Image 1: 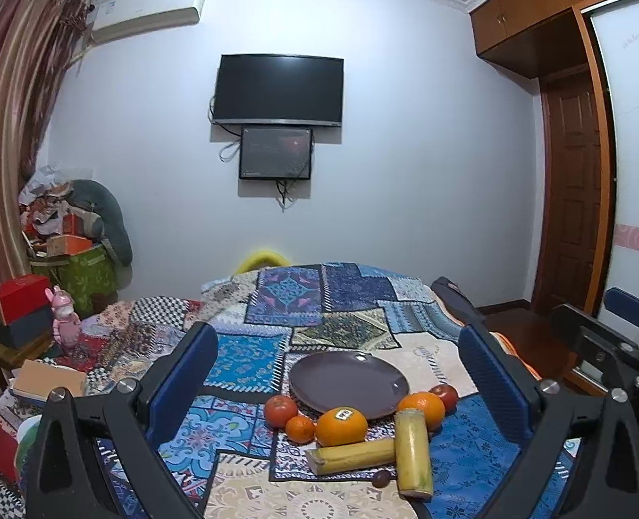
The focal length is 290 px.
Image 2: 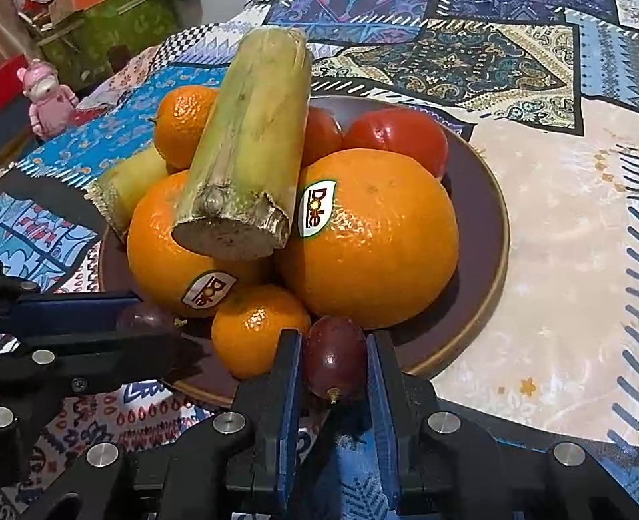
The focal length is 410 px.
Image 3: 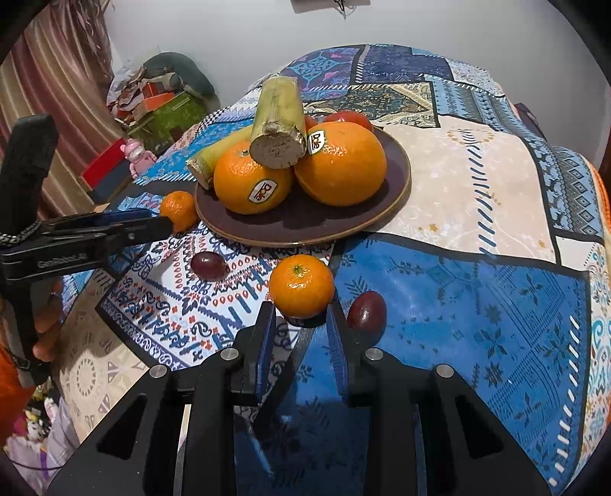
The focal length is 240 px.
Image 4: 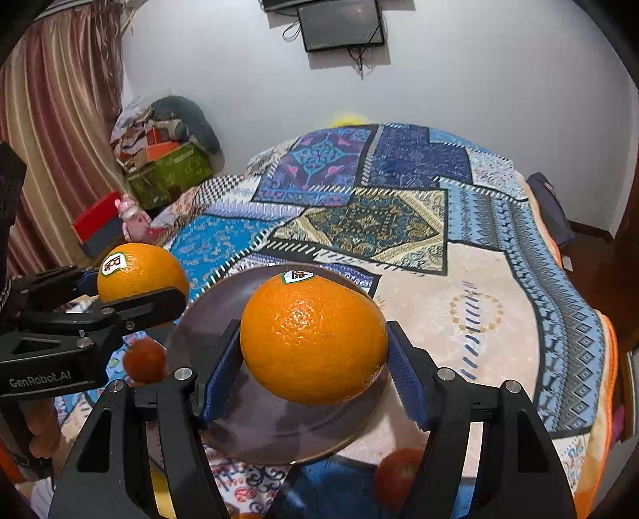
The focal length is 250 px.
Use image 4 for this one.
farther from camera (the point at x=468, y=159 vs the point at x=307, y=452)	the point at x=468, y=159
